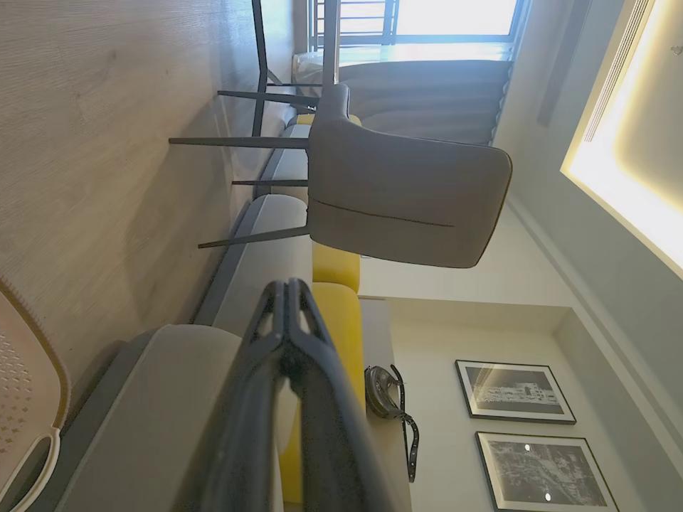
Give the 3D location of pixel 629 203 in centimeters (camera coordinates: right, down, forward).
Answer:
(196.0, -36.2, 256.8)

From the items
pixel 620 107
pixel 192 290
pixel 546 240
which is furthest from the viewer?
pixel 546 240

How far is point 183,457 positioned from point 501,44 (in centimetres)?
436.1

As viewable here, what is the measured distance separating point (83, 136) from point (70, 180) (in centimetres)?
9.6

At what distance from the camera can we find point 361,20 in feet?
11.07

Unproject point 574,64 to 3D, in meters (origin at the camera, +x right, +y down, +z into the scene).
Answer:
(2.029, -1.681, 3.175)

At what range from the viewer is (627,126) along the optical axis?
265.8cm

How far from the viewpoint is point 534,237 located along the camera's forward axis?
348.3 cm

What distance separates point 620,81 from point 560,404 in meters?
2.33

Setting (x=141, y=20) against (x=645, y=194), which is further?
(x=645, y=194)

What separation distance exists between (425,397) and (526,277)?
1.32 meters

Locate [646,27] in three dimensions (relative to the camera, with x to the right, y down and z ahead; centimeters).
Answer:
(205.1, -153.9, 242.5)

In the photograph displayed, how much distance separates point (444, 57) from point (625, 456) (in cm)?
343.6

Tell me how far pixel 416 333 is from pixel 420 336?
39 mm

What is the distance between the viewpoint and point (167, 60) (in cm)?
90.9

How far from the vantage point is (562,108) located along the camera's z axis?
333.6 centimetres

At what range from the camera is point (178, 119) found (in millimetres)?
995

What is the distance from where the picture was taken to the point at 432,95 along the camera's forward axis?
3598 millimetres

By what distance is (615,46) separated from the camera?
8.338 ft

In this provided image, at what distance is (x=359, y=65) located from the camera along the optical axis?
3.30 meters

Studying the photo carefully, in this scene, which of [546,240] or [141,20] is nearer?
[141,20]

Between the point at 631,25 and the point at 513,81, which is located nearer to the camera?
the point at 631,25

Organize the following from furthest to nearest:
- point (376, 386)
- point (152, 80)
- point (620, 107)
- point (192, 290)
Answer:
point (620, 107) → point (376, 386) → point (192, 290) → point (152, 80)
